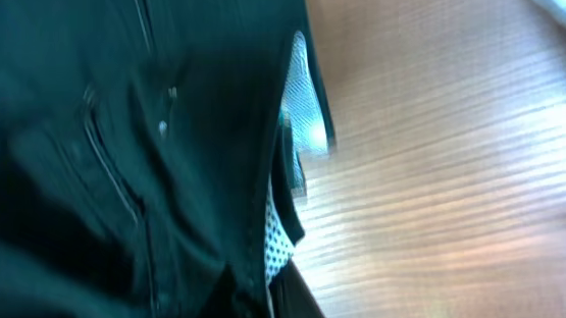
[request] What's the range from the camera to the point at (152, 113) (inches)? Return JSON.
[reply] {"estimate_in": 8.5}
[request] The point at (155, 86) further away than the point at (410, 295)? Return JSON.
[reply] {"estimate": false}
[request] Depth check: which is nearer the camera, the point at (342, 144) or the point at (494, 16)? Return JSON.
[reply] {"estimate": "point at (494, 16)"}
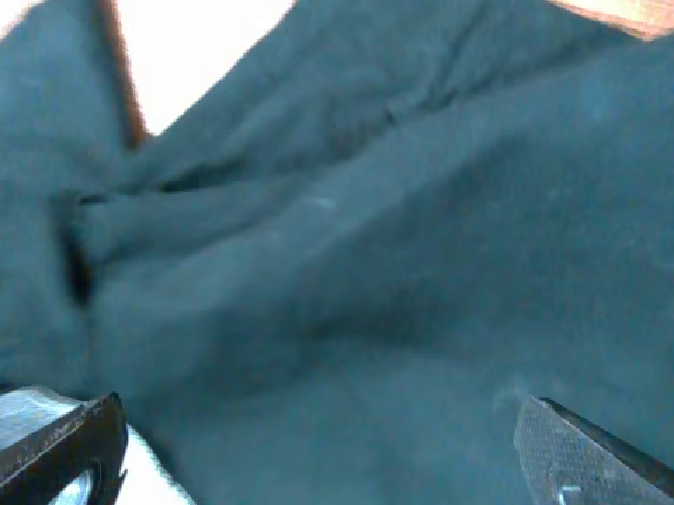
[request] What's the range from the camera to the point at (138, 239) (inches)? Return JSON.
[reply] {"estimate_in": 8.5}
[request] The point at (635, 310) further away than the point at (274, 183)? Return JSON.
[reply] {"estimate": false}
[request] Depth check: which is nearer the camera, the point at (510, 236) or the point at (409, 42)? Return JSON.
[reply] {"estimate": "point at (510, 236)"}
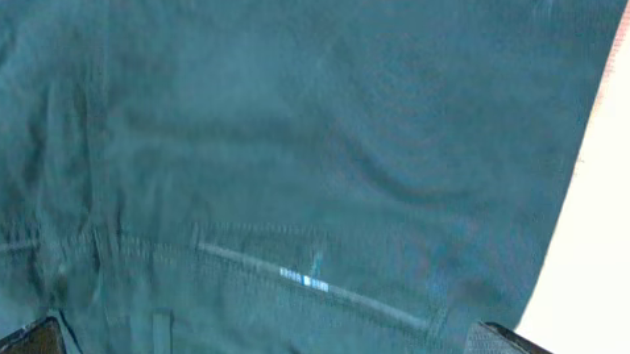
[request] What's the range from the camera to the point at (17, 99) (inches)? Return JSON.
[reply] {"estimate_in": 10.5}
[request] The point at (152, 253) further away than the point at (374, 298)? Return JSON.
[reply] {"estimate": true}
